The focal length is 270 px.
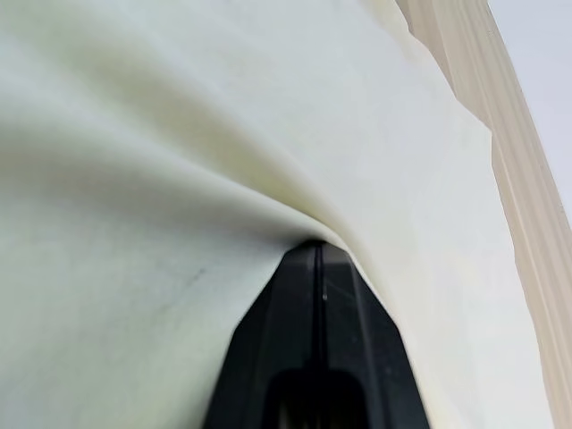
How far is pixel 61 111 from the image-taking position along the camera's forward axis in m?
0.083

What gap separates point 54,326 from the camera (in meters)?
0.071

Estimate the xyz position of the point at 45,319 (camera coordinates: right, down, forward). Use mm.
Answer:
(-65, 23, 71)

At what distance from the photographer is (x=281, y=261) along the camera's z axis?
68 millimetres

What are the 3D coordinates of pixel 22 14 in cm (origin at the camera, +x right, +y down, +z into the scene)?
(-8.7, -6.9, 8.3)

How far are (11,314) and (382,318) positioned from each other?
9.3cm

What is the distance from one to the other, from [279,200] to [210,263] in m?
0.030

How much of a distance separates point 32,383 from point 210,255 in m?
0.052

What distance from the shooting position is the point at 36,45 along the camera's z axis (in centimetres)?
8.4

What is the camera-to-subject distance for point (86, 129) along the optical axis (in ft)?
0.273

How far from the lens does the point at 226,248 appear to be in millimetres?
78

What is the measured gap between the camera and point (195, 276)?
7.5 cm

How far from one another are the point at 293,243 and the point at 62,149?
0.075 metres

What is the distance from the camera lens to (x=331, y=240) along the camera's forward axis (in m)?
0.092

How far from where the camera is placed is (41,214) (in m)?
0.077

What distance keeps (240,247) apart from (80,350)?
5.0 centimetres

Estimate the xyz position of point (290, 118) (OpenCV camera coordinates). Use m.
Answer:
(-0.001, -0.045, 0.108)

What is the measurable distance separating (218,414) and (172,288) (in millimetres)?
34
